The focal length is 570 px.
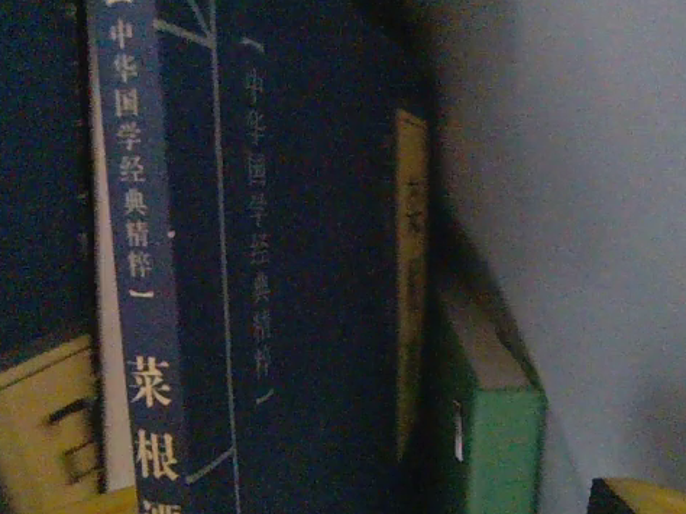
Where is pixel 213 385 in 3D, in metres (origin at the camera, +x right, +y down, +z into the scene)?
(-0.017, 0.017, 0.074)

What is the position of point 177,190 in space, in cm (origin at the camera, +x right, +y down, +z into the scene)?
(-1.9, -0.7, 6.7)

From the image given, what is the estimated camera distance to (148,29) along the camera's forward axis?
6.5cm

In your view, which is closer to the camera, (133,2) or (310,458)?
(133,2)

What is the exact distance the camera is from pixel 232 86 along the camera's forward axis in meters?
0.077

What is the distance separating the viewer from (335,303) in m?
0.110

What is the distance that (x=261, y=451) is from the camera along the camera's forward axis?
0.086m

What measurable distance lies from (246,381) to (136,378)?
0.017m

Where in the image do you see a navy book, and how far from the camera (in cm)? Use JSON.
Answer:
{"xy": [303, 306], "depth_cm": 9.8}

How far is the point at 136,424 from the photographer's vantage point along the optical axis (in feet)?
0.226

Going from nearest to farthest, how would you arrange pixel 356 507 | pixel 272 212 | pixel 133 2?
pixel 133 2 → pixel 272 212 → pixel 356 507

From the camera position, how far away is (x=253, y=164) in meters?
0.082

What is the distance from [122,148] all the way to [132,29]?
13mm

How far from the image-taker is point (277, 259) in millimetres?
89

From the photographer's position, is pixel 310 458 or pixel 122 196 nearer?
pixel 122 196

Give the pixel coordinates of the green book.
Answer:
(491, 495)

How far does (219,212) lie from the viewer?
0.075 meters
